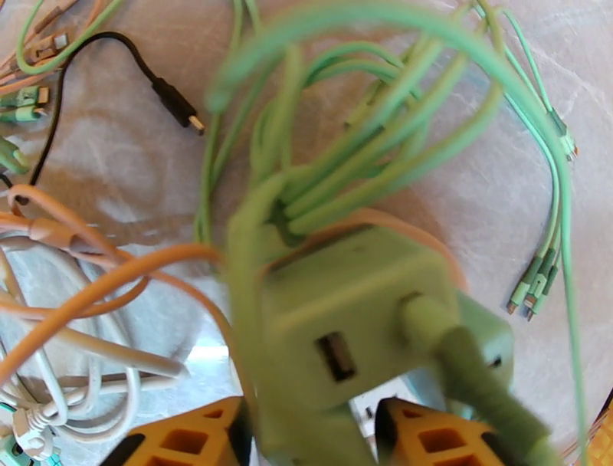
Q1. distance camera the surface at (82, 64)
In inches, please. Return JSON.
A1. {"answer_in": 3.7}

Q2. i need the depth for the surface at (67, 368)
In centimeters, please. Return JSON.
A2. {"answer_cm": 12.7}

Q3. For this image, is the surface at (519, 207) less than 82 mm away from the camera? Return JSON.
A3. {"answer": false}

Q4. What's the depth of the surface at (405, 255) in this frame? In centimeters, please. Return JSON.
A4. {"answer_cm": 6.7}

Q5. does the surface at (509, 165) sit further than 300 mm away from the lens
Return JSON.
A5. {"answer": false}

